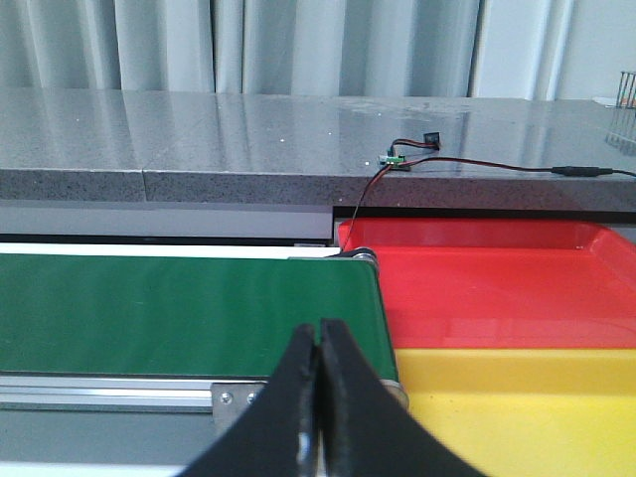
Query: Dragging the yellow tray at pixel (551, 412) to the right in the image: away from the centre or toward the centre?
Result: Away from the centre
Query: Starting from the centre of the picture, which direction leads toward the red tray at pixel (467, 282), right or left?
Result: Right
